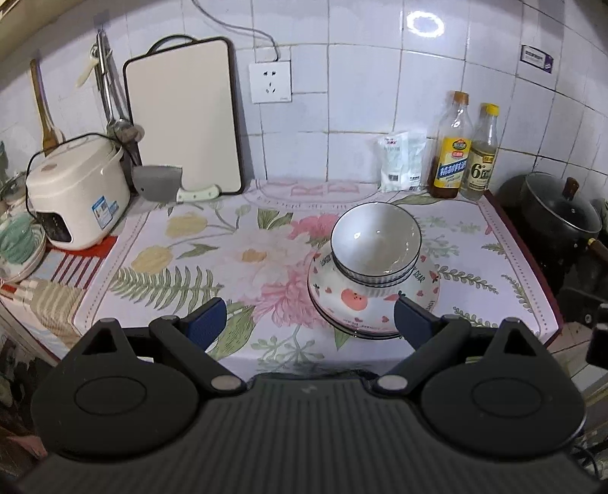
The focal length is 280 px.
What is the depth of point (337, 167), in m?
0.67
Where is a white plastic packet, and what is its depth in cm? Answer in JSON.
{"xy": [402, 149], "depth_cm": 59.4}
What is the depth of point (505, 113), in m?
0.52
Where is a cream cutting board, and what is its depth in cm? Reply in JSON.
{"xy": [180, 91], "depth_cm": 51.5}
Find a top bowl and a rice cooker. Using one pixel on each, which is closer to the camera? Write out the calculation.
Top bowl: at (376, 239), depth ≈ 39.3 cm
Rice cooker: at (79, 194), depth ≈ 44.3 cm
Comparison: 39.3 < 44.3
Answer: top bowl
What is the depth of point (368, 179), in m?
0.69
